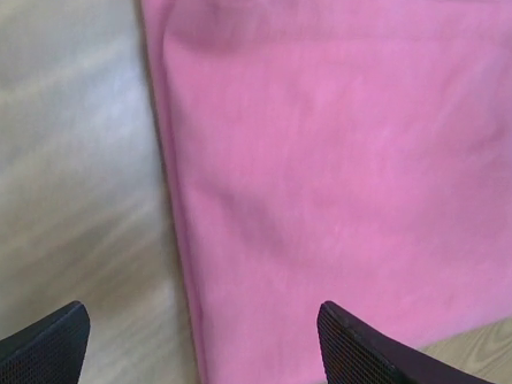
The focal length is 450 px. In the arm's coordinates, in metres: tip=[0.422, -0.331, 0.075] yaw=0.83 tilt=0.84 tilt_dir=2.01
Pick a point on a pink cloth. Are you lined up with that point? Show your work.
Pink cloth: at (373, 131)
Where the gripper would land if it went straight down: (156, 284)
Error right in the image: about 0.113 m
Error up in the image: about 0.071 m
Image right, in the arm's axes = (cos(yaw), sin(yaw)) = (cos(0.83), sin(0.83)) = (0.675, 0.738)
Image up, in the arm's axes = (-sin(yaw), cos(yaw)) = (-0.738, 0.675)
Move = error right * image right + error up * image up = 0.113 * (0.675, 0.738) + 0.071 * (-0.738, 0.675) = (0.024, 0.131) m
New position = tip + move = (0.422, -0.331) + (0.024, 0.131) = (0.446, -0.200) m
Distance to move = sqrt(0.024^2 + 0.131^2) = 0.133 m
Lined up (within 0.02 m)? 0.133 >= 0.02, so no
